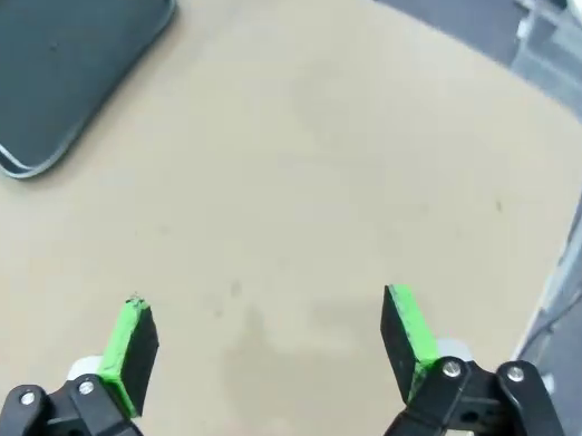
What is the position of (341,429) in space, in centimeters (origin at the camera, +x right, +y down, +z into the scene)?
(4.1, 16.6, 28.6)

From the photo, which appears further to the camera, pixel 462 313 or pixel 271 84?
pixel 271 84

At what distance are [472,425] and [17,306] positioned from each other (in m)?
0.39

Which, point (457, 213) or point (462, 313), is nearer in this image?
point (462, 313)

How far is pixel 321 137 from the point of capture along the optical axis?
13.56 inches

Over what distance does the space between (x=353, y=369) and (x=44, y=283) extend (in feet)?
0.94

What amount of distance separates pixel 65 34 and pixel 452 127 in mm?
439

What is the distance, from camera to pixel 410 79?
13.93 inches

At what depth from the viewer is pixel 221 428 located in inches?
11.45

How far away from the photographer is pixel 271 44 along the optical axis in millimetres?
371

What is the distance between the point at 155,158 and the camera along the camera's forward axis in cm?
34.9

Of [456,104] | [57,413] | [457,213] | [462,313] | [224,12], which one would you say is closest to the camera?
[57,413]

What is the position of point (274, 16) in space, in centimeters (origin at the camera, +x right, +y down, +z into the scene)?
(-1.5, -20.7, 38.0)

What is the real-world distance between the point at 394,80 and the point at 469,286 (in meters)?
0.20

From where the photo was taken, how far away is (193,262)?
1.064 feet

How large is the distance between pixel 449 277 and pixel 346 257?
87 mm

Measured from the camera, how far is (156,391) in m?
0.30

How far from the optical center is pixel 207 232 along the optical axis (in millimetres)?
330

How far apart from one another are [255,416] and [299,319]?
0.282 feet

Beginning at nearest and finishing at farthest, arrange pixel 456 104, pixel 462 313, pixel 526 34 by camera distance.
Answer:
pixel 462 313 < pixel 456 104 < pixel 526 34

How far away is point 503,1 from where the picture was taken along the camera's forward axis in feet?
4.71

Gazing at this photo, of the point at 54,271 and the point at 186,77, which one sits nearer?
the point at 54,271

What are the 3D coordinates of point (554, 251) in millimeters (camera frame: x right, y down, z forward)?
(236, 30, 308)
